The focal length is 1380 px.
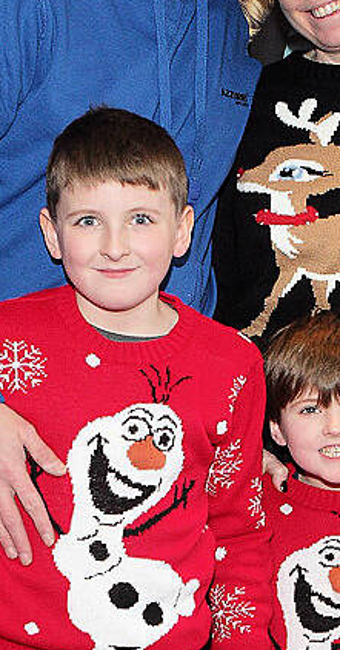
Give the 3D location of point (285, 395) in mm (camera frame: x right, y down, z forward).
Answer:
(136, 82, 1621)

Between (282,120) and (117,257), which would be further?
(282,120)

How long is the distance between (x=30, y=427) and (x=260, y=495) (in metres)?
0.32

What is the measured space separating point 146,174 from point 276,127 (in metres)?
0.36

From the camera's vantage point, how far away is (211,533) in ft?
5.11

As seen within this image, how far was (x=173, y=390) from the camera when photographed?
1.50m

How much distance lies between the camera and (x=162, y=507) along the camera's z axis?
148 centimetres

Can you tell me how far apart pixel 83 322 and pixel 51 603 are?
30 cm

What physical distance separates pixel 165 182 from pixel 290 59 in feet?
1.41

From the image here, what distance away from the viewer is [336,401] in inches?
62.6

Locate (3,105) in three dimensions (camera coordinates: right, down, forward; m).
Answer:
(-0.18, -0.24, 1.57)

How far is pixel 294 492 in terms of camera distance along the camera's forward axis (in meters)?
1.66

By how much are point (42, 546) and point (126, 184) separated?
39 centimetres

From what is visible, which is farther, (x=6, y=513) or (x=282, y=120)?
(x=282, y=120)

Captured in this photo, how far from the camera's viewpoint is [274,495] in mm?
1676

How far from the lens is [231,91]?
177 centimetres

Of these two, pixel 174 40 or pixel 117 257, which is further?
pixel 174 40

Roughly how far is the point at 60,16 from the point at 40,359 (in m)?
0.40

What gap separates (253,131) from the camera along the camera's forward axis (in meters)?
1.80

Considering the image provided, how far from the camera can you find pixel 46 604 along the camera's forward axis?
4.78ft

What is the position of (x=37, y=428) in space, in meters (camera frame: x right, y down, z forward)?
(-0.14, 0.11, 1.48)
